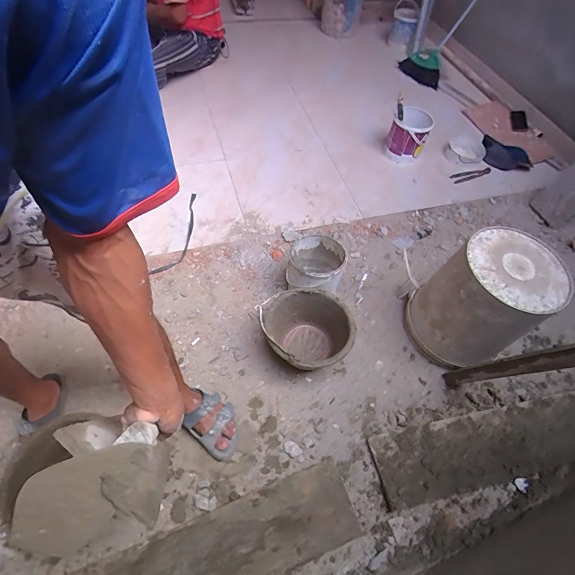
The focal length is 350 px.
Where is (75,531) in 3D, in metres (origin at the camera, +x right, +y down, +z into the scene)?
(-0.220, 0.252, 0.359)

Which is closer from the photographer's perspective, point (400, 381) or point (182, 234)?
point (400, 381)

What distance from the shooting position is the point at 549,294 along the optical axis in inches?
31.76

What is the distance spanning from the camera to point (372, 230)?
54.42 inches

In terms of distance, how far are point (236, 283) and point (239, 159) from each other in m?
0.66

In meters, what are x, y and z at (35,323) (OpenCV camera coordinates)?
(-0.777, 0.111, 1.070)

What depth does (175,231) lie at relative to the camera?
1322 millimetres

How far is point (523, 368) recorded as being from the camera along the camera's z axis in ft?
2.56

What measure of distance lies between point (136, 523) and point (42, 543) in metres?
0.56

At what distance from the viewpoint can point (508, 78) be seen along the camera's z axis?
144.8 cm

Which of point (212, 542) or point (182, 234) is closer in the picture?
point (212, 542)

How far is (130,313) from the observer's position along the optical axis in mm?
393

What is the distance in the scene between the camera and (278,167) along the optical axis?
151.2cm

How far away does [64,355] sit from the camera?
1032 mm

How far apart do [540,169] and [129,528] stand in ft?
5.99

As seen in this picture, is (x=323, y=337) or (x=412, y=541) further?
(x=323, y=337)

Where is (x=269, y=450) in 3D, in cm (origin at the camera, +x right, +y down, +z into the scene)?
(-4.8, 43.1, 91.6)

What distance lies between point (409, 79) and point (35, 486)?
7.179ft

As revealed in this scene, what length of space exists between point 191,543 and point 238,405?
12.65 inches

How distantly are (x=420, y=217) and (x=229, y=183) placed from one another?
0.81 meters

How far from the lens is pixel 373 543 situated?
0.82 metres

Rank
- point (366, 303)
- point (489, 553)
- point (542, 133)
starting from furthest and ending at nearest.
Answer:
point (542, 133) → point (366, 303) → point (489, 553)

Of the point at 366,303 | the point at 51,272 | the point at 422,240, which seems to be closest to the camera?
the point at 51,272
